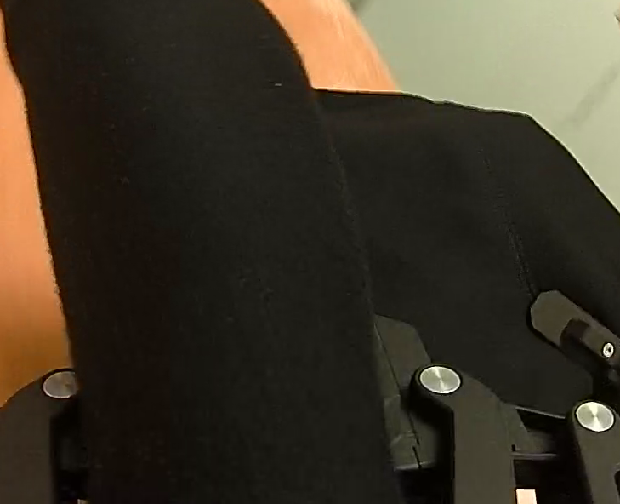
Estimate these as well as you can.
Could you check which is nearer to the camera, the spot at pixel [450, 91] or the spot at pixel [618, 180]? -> The spot at pixel [618, 180]
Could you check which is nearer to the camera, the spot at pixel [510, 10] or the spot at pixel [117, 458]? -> The spot at pixel [117, 458]
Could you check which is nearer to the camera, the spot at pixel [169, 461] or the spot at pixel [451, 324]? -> The spot at pixel [169, 461]
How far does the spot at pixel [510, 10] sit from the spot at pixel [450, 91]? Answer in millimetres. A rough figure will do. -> 373 millimeters
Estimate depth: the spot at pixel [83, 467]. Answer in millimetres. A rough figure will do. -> 72 millimeters
